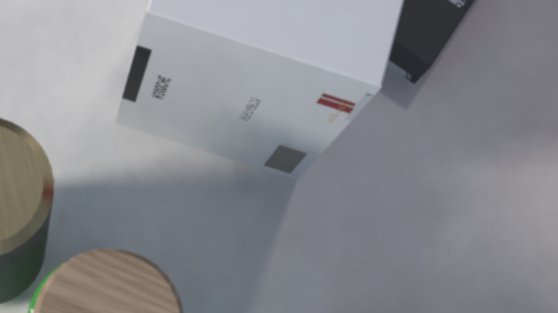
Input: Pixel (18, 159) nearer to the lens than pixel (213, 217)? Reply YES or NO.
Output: YES
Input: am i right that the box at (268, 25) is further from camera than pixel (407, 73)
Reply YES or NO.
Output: NO
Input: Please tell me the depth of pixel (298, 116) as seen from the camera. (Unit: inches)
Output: 21.7
